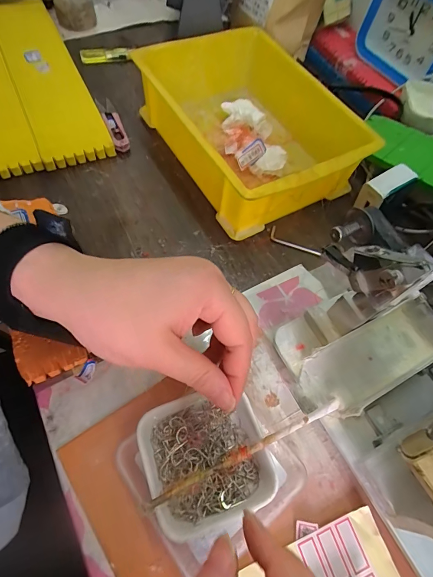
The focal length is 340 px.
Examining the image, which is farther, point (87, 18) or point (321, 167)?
point (87, 18)

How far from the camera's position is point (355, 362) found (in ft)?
0.925

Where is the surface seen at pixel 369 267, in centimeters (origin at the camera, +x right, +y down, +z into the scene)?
(9.3, -1.2, 20.2)

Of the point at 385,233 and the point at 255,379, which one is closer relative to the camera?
the point at 385,233

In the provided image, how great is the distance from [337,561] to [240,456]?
0.335 feet

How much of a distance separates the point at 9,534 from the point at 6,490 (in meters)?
0.035

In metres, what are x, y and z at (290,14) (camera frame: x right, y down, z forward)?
(0.099, -0.365, 0.448)

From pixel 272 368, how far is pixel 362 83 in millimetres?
450

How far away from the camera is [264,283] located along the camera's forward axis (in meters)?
0.337

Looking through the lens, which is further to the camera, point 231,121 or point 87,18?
point 87,18

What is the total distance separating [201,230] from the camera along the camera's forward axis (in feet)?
1.173

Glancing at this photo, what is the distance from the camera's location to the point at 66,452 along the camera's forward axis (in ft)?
0.814

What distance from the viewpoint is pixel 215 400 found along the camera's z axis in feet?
0.651

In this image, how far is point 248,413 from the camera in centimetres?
24.5

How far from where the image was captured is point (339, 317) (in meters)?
0.274

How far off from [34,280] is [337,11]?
621mm

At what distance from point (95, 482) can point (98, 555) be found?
0.140ft

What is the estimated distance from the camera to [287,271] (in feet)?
1.129

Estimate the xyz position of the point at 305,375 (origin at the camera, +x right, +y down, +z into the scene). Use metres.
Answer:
(0.072, 0.071, 0.271)

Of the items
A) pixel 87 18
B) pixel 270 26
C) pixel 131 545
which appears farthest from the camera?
pixel 87 18

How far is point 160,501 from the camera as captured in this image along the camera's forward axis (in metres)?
0.197

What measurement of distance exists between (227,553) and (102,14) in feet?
2.471

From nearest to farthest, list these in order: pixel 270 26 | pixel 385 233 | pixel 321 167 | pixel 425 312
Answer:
pixel 385 233 < pixel 425 312 < pixel 321 167 < pixel 270 26
